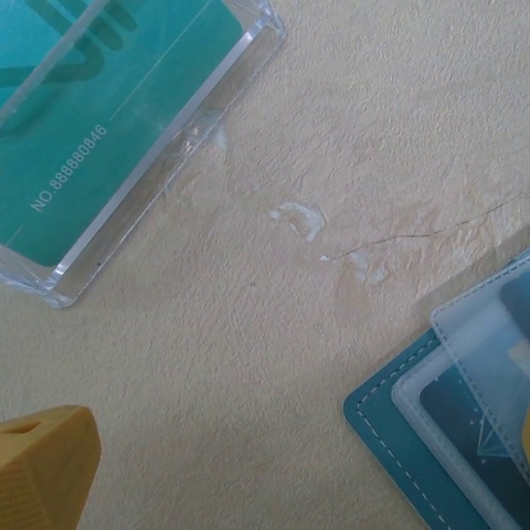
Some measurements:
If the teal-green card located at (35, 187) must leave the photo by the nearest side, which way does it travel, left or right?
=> left
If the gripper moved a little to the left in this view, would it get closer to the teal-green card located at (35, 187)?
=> yes
